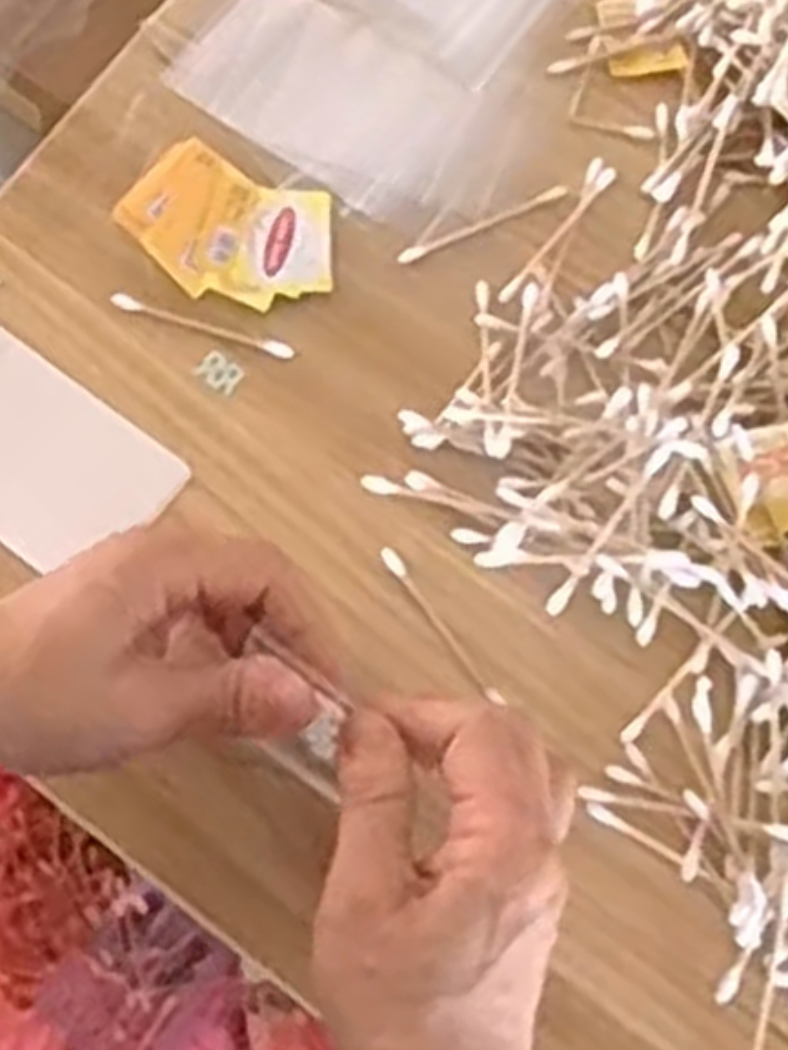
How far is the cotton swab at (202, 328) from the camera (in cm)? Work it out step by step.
Edge pixels: (109, 299), (295, 356)
Physical size: about 8.3 cm
Size in the image = sqrt((295 - 109)^2 + (356 - 299)^2) = 195 px
Focal length: about 1440 px
Depth = focal length * physical size / size in the image = 1440 * 8.3 / 195 = 61.3 cm
